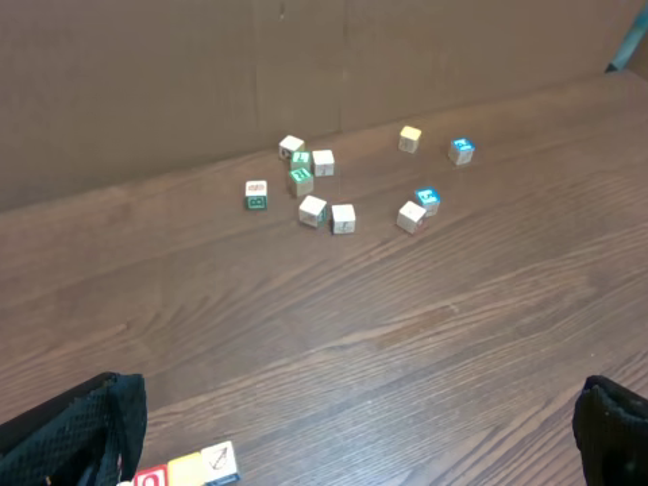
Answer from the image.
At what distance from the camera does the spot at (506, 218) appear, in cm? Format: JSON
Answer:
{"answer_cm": 66.3}
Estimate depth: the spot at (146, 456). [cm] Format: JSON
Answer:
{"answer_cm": 44.5}
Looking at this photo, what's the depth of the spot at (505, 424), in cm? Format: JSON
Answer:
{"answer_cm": 46.5}
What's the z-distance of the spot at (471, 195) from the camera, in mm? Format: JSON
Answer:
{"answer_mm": 695}
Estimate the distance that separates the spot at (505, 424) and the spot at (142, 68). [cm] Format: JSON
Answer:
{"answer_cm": 62.2}
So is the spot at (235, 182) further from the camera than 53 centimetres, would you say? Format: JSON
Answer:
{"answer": true}
